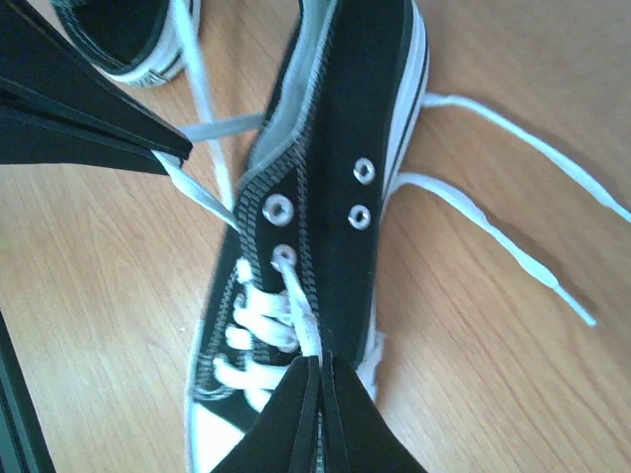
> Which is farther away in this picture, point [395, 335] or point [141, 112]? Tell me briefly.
It would be point [395, 335].
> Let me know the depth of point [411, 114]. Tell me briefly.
It's roughly 166 mm from the lens.
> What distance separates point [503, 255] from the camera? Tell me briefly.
About 164 mm from the camera.
